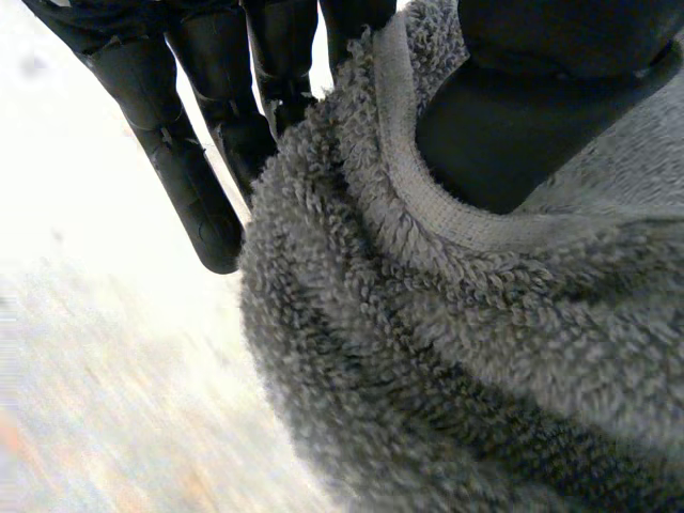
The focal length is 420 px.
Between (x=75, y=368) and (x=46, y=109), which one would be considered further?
(x=46, y=109)

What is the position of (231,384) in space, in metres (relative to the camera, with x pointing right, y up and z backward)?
(-0.134, -0.149, -0.503)

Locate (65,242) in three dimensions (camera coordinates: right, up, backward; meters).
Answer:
(-0.369, 0.024, -0.553)

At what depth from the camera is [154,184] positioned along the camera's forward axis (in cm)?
59.6

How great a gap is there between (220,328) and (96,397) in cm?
15.8

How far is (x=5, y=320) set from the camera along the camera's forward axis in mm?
511

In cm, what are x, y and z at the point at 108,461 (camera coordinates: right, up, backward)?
(-26.0, -22.3, -46.1)

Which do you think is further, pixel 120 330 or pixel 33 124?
pixel 33 124

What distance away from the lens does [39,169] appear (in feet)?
1.94

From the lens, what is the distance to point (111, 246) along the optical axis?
55.7 centimetres

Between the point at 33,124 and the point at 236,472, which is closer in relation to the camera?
the point at 236,472

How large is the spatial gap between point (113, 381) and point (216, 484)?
0.17 meters

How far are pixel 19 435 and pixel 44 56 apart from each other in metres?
0.58

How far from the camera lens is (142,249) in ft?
1.83

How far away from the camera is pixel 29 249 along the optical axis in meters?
0.55

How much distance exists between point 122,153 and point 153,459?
16.61 inches

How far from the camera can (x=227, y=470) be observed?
18.34 inches

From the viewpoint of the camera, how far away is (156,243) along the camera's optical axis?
22.17 inches

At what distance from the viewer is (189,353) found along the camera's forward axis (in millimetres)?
513

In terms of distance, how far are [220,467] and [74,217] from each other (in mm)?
384

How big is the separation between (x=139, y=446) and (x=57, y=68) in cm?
59.5
